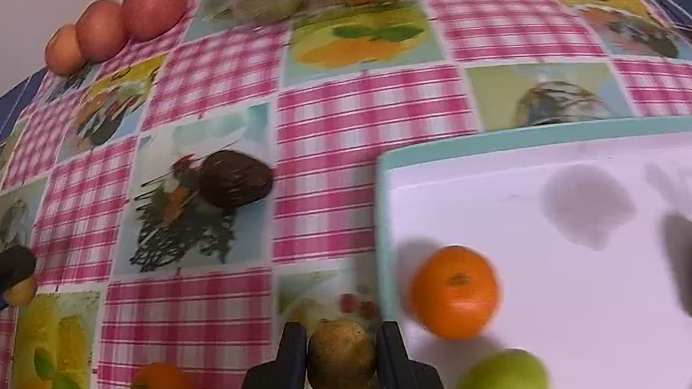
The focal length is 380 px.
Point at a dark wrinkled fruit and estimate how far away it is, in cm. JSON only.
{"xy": [233, 180], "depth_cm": 19.9}
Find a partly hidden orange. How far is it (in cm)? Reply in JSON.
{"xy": [453, 290], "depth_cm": 13.9}
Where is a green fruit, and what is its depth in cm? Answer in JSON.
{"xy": [509, 382], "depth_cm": 11.8}
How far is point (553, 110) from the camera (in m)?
0.20
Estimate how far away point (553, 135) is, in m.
0.17
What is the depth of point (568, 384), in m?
0.14
